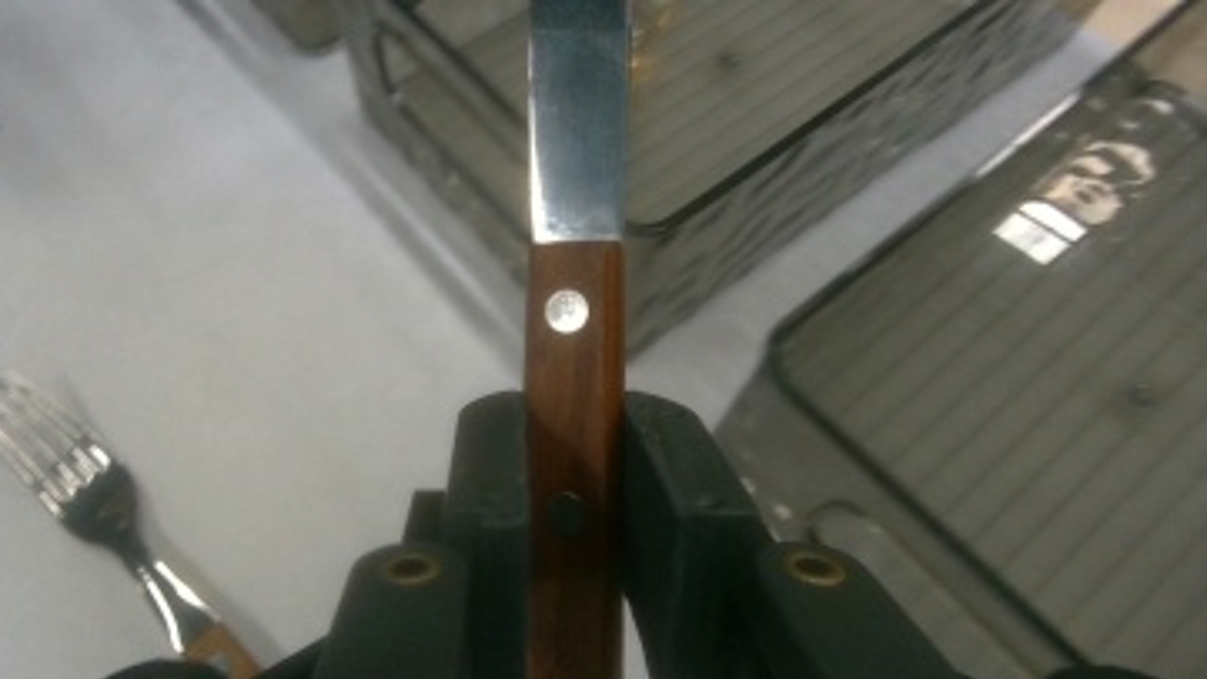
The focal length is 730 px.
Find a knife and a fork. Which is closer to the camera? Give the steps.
Knife: at (580, 41), depth ≈ 8.4 cm
Fork: at (61, 463), depth ≈ 22.6 cm
Compare the depths: 8.4 < 22.6
Closer to the camera: knife
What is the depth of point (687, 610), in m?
0.071
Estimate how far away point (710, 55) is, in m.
0.289
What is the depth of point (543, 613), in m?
0.084
